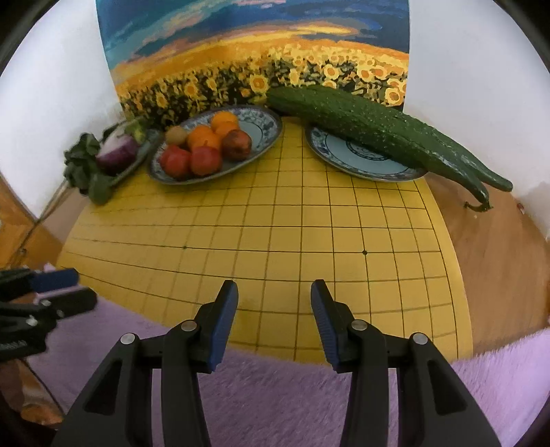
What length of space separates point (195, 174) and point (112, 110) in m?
0.37

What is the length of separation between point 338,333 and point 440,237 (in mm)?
143

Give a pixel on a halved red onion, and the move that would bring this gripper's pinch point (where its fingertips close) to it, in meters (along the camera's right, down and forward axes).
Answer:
(117, 153), offset (-0.208, -0.137, 0.077)

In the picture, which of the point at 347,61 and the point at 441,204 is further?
the point at 347,61

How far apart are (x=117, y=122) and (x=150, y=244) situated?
0.38 m

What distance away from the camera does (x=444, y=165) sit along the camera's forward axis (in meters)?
0.14

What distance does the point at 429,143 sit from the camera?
148 millimetres

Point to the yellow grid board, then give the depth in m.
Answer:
[282, 234], 0.164 m

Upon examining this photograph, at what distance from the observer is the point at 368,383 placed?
0.05 m

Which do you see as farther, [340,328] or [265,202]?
[265,202]

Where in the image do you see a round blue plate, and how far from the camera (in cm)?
(347, 155), 20.6 cm

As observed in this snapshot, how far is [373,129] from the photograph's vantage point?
17.0cm

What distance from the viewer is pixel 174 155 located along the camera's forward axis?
183mm

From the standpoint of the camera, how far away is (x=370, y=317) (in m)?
0.12

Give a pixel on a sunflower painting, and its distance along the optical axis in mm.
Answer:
(258,52), 214 mm

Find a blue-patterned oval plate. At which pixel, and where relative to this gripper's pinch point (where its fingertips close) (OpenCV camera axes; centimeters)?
(265,132), offset (-1.4, -15.6, 11.2)

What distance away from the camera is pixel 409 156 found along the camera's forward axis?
0.535 ft

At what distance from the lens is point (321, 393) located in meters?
0.09

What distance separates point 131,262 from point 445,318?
0.872ft

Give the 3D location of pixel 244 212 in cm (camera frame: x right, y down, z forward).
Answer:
(-2.7, -1.6, 18.1)

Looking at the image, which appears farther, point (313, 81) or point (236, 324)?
point (313, 81)

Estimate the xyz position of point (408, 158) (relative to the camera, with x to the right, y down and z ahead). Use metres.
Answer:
(0.128, -0.069, 0.166)
